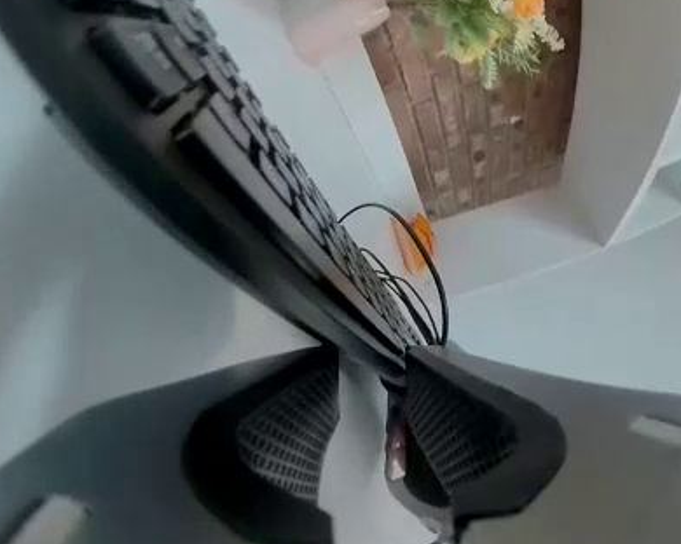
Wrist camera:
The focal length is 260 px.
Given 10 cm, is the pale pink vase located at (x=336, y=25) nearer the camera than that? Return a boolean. False
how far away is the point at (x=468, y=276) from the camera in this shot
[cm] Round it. 65
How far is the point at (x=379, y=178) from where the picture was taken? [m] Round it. 0.58
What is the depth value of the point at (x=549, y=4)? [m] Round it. 0.26
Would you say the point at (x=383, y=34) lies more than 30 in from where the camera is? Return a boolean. False
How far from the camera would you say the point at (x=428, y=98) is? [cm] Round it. 49
